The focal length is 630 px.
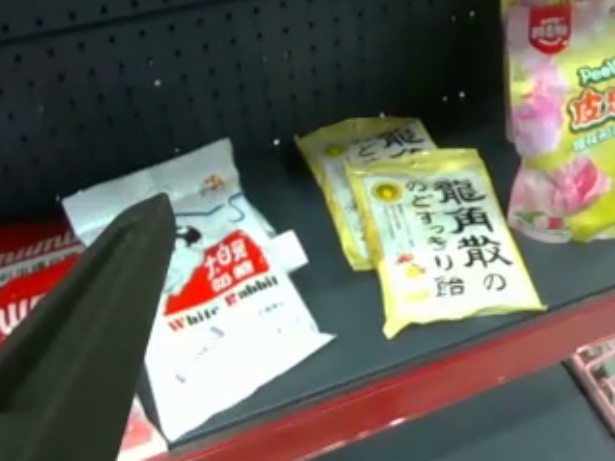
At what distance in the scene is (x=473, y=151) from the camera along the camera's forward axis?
611 mm

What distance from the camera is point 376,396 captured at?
0.471 m

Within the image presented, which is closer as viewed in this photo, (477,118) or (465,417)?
(477,118)

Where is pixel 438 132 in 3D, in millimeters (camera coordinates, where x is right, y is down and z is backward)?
(139, -103, -663)

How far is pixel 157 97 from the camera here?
59.0cm

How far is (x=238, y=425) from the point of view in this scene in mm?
458

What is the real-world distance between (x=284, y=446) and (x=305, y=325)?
90mm

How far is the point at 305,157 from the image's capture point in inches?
25.17

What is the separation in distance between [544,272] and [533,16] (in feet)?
0.685

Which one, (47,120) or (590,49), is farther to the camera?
(47,120)

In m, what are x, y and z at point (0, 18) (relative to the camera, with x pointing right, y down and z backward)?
(-0.229, -0.159, -0.507)

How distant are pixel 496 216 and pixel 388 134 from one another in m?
0.153

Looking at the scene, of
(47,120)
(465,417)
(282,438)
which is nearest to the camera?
(282,438)

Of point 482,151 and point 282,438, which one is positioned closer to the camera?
point 282,438

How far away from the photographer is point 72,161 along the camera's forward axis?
606 mm

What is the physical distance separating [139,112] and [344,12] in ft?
0.680

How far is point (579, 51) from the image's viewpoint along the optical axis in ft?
1.526

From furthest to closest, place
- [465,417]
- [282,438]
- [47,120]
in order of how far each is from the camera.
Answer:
[465,417] → [47,120] → [282,438]

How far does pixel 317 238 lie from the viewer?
573 mm

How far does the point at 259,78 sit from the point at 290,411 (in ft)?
1.027

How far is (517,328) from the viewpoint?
49.1 cm

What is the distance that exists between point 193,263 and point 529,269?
0.280 meters

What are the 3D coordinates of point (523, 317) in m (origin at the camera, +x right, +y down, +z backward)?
(0.174, 0.070, -0.494)
